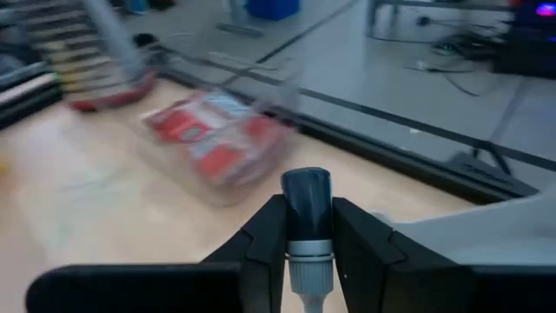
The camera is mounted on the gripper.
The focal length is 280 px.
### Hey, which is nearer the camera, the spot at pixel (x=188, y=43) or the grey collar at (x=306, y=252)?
The grey collar at (x=306, y=252).

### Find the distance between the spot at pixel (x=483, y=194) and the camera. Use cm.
About 26.6 centimeters.

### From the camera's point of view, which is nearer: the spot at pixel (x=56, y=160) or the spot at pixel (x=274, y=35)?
The spot at pixel (x=56, y=160).

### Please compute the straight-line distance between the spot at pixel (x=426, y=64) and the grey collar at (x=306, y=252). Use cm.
About 233.4 centimeters.

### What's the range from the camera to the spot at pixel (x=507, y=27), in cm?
About 175.0 centimeters.

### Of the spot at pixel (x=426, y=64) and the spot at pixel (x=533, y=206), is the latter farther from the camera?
No.

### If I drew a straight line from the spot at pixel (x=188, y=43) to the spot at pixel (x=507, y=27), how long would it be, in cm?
About 268.3 centimeters.

